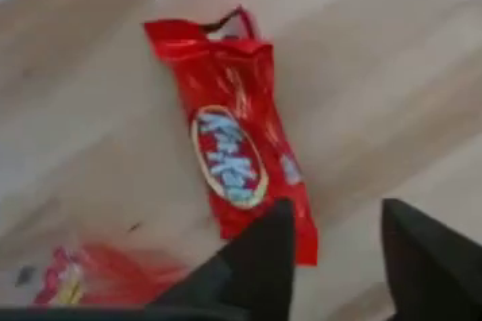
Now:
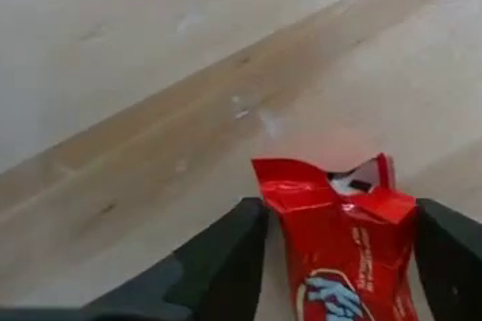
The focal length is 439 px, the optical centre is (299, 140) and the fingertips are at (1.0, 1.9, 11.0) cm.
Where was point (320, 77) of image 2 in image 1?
out of view
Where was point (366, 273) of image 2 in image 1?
[241, 104]
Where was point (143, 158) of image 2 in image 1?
[55, 26]
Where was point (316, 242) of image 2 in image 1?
[201, 83]
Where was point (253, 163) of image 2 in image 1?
[144, 26]
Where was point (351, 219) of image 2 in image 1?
[224, 61]
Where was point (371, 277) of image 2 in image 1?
[246, 107]
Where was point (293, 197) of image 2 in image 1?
[179, 50]
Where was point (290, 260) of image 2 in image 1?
[183, 100]
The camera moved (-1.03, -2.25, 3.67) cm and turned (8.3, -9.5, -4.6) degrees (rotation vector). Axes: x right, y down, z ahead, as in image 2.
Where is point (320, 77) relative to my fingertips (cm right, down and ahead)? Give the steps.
Same point in image 1: out of view, so can't triangulate
Estimated depth ≈ 10.0 cm
Right of the camera = (x - centre x) · depth / focal length = (320 - 299) · 10.0 / 439 = 0.5 cm
Down from the camera = (y - centre y) · depth / focal length = (77 - 140) · 10.0 / 439 = -1.4 cm
From the fingertips = (right, down, depth) - fingertips = (0.5, -1.4, 10.0) - (1.0, 1.9, 11.0) = (-0.5, -3.3, -1.0) cm
Would closing now pinch that exact spot? no
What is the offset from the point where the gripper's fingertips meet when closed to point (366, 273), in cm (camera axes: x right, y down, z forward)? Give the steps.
Same point in image 1: (241, 104)
Lens distortion: small
With the camera's turn undone = (241, 104) rotated by (-8.3, 9.5, 4.6) degrees = (315, 166)
Shift in y = 166 - 273 = -107 px
Pixels from centre = 166 - 140 = 26 px
Depth = (focal length · move down - pixels from centre · move ahead) / shift = (439 · (-2.25) - 26 · 3.67) / (-107) = (-987.75 - 95.42) / (-107) = -1083.17 / (-107) = 10.1 cm
Right of the camera = (x - centre x) · depth / focal length = (366 - 299) · 10.1 / 439 = 1.5 cm
Down from the camera = (y - centre y) · depth / focal length = (273 - 140) · 10.1 / 439 = 3.1 cm
From the fingertips = (right, down, depth) - fingertips = (1.5, 3.1, 10.1) - (1.0, 1.9, 11.0) = (0.5, 1.2, -0.9) cm
Would closing now pinch that exact spot? yes
